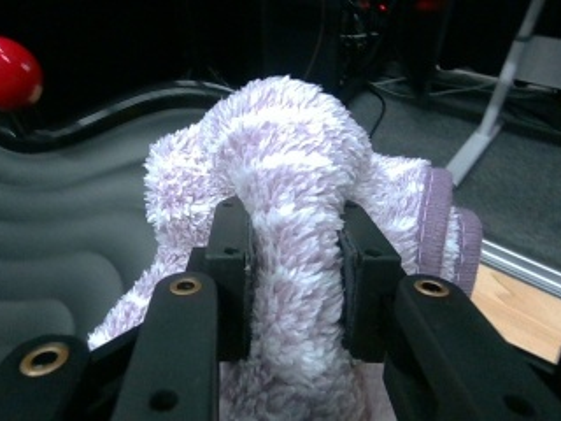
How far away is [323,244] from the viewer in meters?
0.092

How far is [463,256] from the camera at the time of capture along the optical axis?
0.120 metres

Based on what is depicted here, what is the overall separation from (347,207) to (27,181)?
170 mm

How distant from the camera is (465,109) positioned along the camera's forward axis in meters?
1.682

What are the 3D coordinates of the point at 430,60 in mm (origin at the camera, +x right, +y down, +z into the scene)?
(552, -556, 1458)

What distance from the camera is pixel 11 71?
6.22 inches

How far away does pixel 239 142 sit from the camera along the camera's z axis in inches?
4.47

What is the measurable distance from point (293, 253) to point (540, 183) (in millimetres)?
1542

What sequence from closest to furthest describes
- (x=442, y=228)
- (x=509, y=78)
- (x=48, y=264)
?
(x=442, y=228) → (x=48, y=264) → (x=509, y=78)

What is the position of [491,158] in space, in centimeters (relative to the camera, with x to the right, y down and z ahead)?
(76.7, -18.9, 145.4)

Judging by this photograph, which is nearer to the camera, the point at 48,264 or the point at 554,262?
the point at 48,264

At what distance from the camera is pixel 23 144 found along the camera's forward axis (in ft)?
0.598

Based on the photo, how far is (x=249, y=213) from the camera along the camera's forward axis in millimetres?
100

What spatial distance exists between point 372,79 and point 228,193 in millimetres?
1920

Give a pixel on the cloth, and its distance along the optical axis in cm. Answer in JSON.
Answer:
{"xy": [290, 165], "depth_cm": 10.0}

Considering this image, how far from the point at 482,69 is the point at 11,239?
2.058 metres

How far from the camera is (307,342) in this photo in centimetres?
8.4

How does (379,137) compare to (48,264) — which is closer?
(48,264)
